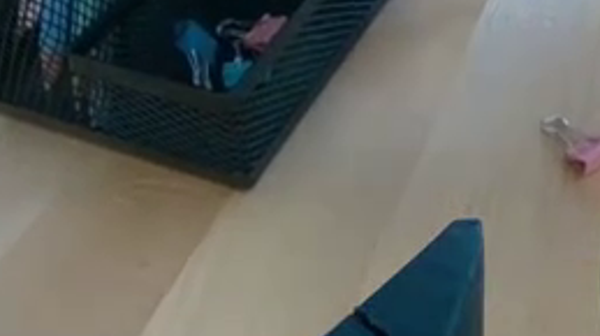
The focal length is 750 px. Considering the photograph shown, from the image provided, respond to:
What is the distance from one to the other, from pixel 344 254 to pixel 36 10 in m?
0.12

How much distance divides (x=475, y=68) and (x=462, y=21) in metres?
0.03

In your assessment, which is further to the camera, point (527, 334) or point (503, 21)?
point (503, 21)

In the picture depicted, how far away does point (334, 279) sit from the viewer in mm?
207

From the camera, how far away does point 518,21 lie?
27.3cm

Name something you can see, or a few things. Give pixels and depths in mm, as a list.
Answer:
- pink clip [587, 149]: 223 mm

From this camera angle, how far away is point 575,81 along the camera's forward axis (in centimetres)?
24.6

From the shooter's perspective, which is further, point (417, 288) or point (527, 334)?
point (527, 334)

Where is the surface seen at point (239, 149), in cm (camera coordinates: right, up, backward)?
(-1.6, 0.5, -22.2)

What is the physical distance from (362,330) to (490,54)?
0.21 metres

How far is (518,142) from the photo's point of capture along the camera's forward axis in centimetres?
23.1

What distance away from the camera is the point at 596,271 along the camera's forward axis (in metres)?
0.20

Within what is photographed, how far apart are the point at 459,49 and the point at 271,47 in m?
0.08

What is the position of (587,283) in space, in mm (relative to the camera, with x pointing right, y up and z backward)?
(77, -32, -194)

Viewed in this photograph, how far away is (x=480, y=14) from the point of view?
277 mm

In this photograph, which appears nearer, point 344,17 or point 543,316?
point 543,316

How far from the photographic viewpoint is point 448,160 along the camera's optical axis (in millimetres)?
230

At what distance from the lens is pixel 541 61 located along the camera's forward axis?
0.839 feet
